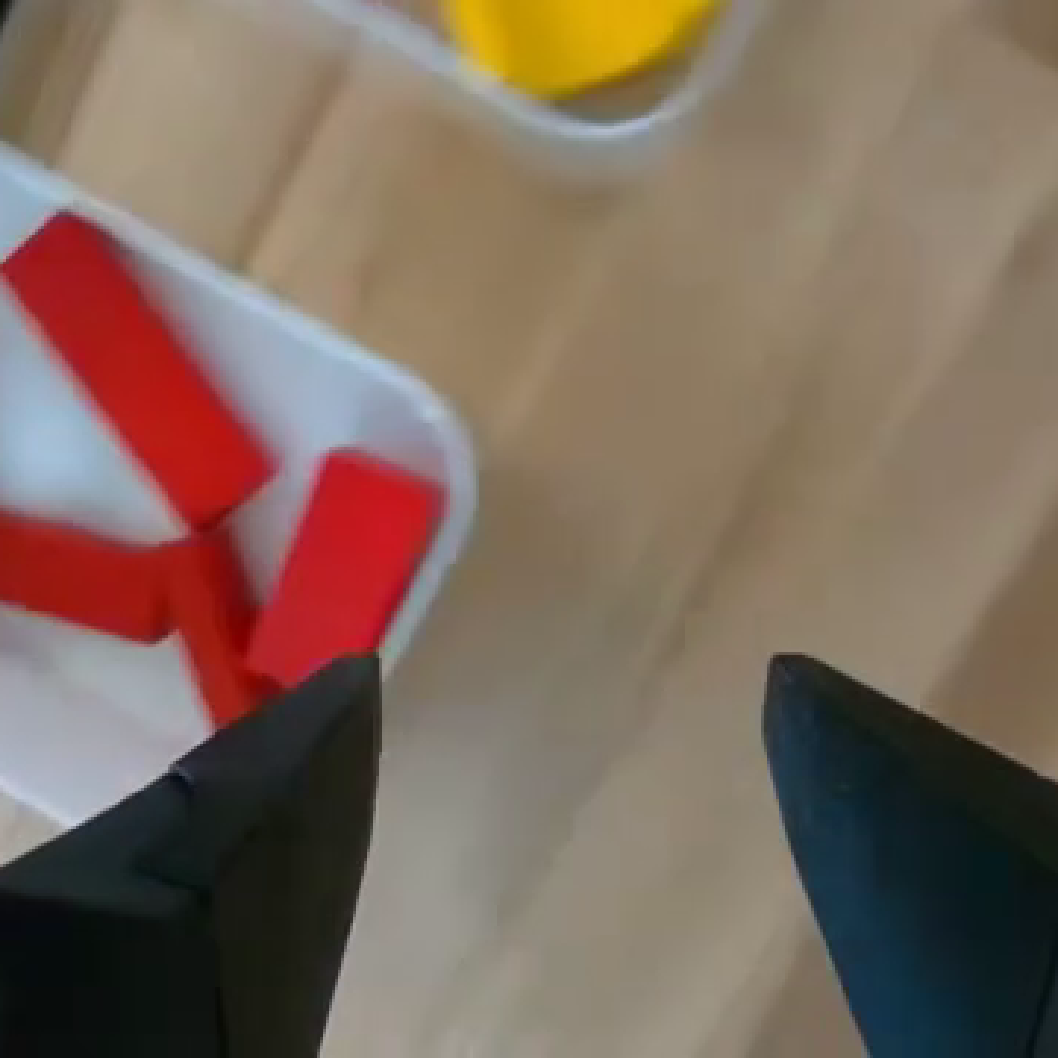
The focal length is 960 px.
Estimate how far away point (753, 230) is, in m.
0.252
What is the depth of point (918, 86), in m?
0.244
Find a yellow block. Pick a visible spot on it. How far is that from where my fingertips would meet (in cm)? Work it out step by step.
Where the fingertips would meet: pixel (591, 704), depth ≈ 11.0 cm
Yellow block: pixel (559, 45), depth ≈ 23.2 cm
Forward = object depth - fingertip depth = 23.2 - 11.0 = 12.2 cm
Right of the fingertips ≈ 0.4 cm
Down from the fingertips ≈ -14.0 cm
Total distance = √(forward² + right² + down²) = √(12.2² + 0.4² + (-14.0)²) = 18.6 cm
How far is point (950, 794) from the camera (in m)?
0.072
